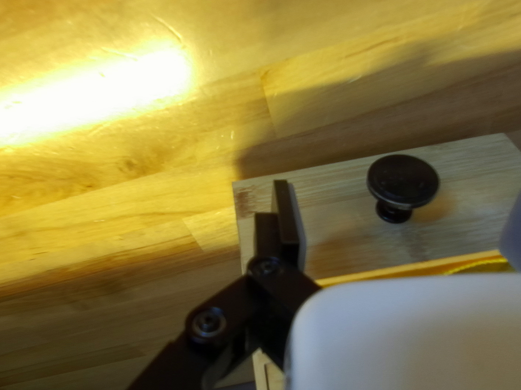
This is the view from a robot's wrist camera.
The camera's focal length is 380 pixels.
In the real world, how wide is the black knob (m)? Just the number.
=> 0.030
